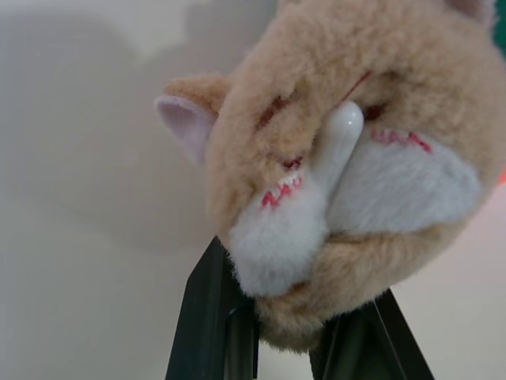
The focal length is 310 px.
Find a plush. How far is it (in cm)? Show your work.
Location: (349, 148)
Opposite edges: (271, 22), (439, 253)
Span in the image = sqrt((439 - 271)^2 + (253 - 22)^2) = 286 px
Actual span: about 5.5 cm
Distance from the camera = focal length * actual span / span in the image = 310 * 5.5 / 286 = 6.0 cm
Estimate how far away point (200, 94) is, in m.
0.073
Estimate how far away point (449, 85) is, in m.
0.054
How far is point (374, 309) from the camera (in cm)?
6.1
